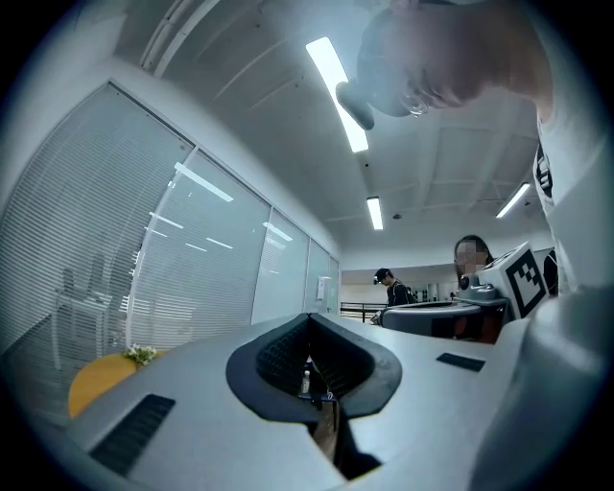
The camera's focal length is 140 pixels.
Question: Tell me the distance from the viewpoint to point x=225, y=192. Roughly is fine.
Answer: 1.3 m

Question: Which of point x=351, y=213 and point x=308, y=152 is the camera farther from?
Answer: Point x=351, y=213

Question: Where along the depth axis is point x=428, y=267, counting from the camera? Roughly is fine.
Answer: 3.8 m

